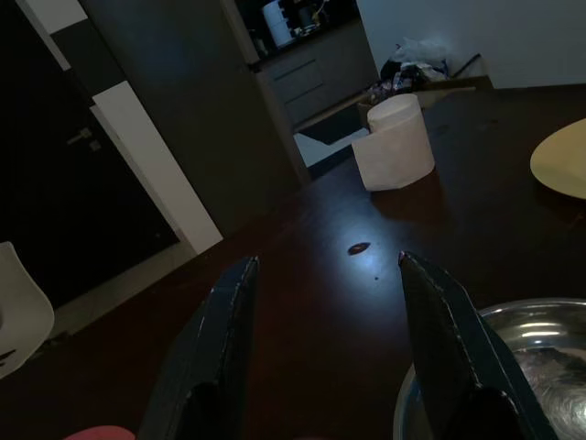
Q: How far is the surface at column 430, row 233 from me, looking through this camera, in cm?
A: about 44.5 centimeters
Q: Which sits in front relative to the camera, the surface at column 380, row 349 or the surface at column 397, row 192?
A: the surface at column 380, row 349
Q: From the camera's viewpoint, is the surface at column 552, row 197 closer in than the surface at column 276, row 219?
A: yes
Q: What's the range from the camera to the surface at column 477, row 140, in cm?
A: about 59.1 centimeters
Q: Could you estimate how far the surface at column 440, row 202 is from the camera, in cm?
A: about 49.1 centimeters
Q: Could you work out the distance between the surface at column 397, row 192 and the surface at column 477, row 140, in cm?
A: about 16.0 centimeters
